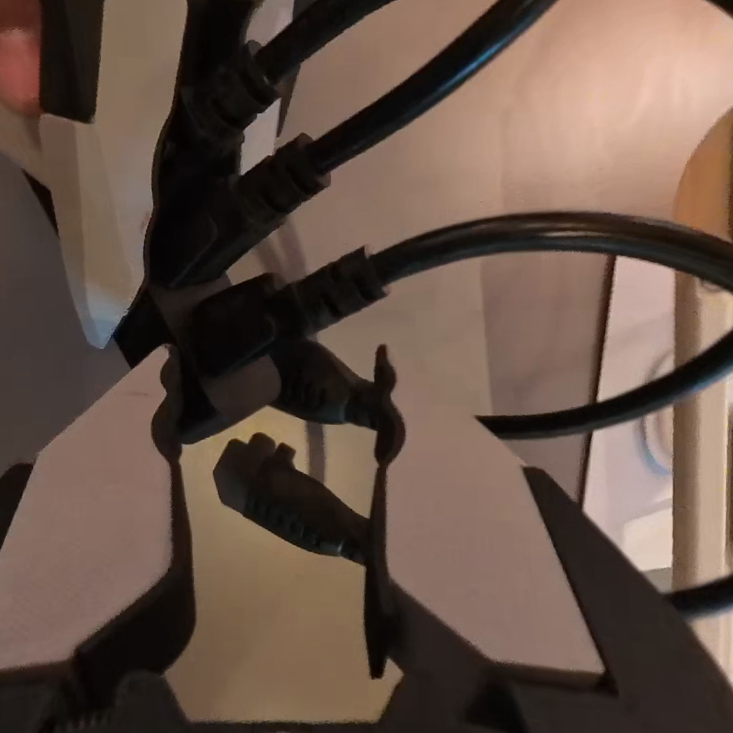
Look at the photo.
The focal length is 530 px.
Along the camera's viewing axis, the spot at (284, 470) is 205 millimetres out.
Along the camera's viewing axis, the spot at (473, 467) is 95 millimetres out.
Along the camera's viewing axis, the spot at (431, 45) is 274 millimetres out.
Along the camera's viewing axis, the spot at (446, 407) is 112 millimetres out.
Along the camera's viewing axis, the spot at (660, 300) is 382 millimetres out.
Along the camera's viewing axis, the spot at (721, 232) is 257 millimetres out.
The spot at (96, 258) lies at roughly 131 millimetres from the camera.
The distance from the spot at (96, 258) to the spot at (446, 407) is 95 millimetres.
